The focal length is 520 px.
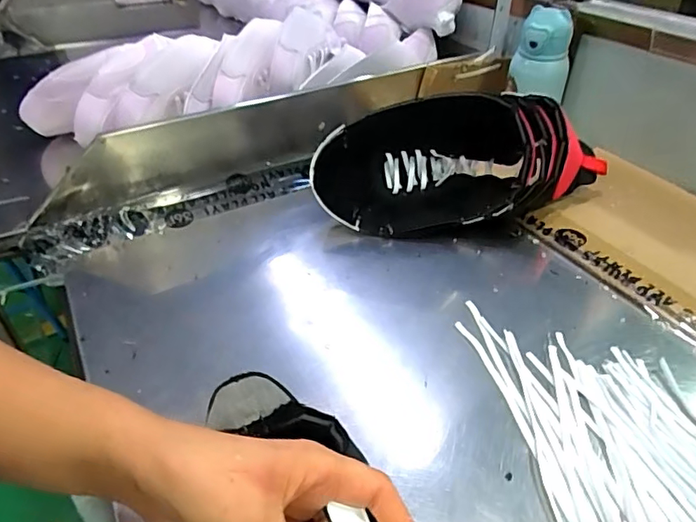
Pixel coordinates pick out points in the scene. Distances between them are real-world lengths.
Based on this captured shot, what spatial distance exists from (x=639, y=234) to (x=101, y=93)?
0.723 m

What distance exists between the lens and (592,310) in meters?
0.509

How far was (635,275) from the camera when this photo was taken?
1.757 feet

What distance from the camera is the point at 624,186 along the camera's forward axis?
0.688m

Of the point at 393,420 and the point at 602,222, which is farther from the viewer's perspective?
the point at 602,222

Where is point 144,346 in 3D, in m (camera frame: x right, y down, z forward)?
(-0.206, 0.087, 0.527)

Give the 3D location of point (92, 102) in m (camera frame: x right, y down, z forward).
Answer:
(-0.346, -0.215, 0.706)

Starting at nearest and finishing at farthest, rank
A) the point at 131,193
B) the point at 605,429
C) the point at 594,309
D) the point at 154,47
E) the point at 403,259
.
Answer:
the point at 605,429
the point at 594,309
the point at 403,259
the point at 131,193
the point at 154,47

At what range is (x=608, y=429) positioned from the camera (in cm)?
40.3

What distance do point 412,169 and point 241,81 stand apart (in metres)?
0.290

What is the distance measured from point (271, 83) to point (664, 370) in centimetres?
63.0

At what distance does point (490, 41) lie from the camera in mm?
862

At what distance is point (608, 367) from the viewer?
0.446 meters

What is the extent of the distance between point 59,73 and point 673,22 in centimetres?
82.4

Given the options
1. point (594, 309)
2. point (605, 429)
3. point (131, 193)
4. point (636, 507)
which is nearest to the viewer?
point (636, 507)

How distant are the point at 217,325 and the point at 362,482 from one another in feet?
0.974

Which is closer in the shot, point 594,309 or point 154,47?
point 594,309

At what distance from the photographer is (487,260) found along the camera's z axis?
59.1 centimetres

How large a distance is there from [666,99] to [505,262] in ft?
1.044

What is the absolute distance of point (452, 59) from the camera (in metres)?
0.789

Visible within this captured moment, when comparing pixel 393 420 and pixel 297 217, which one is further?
pixel 297 217

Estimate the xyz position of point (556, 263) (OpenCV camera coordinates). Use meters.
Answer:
(0.229, 0.003, 0.576)

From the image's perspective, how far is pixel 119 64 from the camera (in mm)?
743
